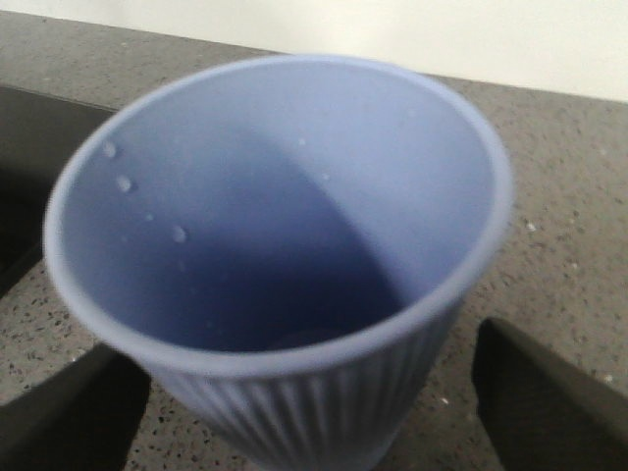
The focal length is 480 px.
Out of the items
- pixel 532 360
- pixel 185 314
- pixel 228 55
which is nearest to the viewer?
pixel 532 360

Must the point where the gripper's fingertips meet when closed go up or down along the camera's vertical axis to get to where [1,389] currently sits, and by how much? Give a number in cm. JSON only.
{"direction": "down", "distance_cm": 3.0}

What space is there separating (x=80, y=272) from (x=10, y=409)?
24 mm

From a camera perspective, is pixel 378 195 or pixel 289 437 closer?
pixel 289 437

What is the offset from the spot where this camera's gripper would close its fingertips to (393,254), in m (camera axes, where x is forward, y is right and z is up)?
(0.015, 0.020, 0.024)

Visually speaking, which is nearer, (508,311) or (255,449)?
(255,449)

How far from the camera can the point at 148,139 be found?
0.112 metres

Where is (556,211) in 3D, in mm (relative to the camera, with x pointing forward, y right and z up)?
(228, 112, 6)

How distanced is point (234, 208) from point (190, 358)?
7.0 centimetres

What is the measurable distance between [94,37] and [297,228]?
1.105 feet

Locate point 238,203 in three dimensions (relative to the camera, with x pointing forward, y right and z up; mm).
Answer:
(131, -22, 6)

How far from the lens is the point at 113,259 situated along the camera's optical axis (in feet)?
0.316

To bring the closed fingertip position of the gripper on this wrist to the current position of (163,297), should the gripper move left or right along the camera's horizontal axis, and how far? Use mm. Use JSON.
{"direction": "left", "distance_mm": 37}

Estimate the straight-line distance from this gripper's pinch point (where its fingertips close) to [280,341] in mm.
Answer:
55

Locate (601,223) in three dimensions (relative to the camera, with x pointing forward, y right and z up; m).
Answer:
(0.220, 0.129, 0.001)

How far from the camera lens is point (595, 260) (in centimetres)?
20.6

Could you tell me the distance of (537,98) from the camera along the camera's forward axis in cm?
28.8

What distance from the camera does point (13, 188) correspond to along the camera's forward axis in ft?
0.831

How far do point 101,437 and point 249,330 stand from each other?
6.8cm

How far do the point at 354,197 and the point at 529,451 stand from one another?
72 millimetres

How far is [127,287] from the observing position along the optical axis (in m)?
0.098

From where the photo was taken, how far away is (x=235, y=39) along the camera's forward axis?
361 mm

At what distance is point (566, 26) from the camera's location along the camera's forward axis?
27.2cm

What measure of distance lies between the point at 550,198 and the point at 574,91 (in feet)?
0.334

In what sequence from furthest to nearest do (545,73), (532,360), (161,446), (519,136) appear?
(545,73) > (519,136) > (161,446) > (532,360)

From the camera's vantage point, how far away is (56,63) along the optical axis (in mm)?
362

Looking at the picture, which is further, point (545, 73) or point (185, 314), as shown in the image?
point (545, 73)
